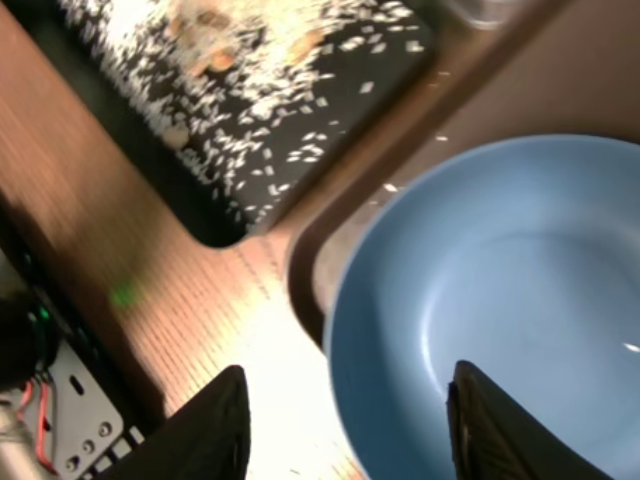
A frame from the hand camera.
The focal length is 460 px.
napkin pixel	Not in this picture.
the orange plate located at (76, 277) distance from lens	Orange plate not visible.
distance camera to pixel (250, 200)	29.2 cm.
